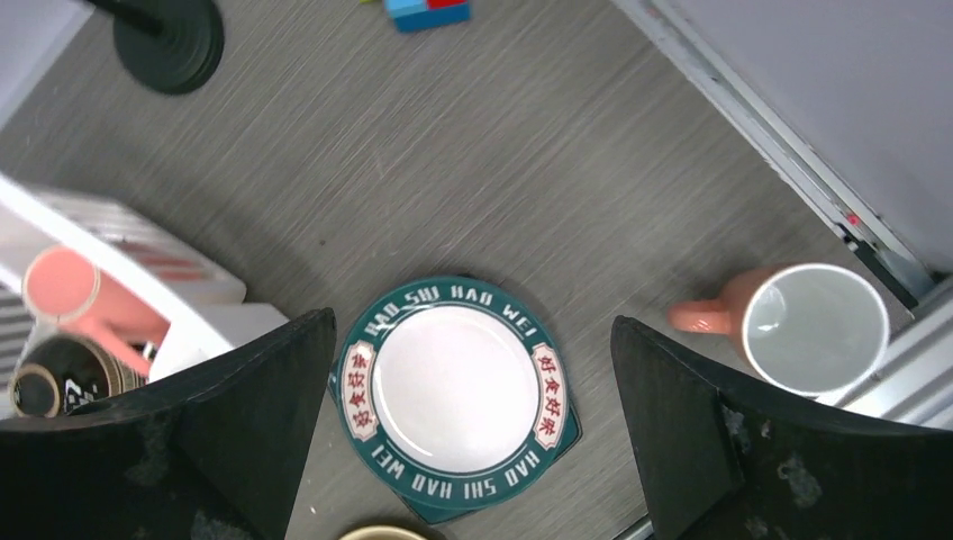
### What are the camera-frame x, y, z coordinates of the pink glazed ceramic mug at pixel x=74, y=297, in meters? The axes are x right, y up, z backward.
(-0.284, -0.018, -0.337)

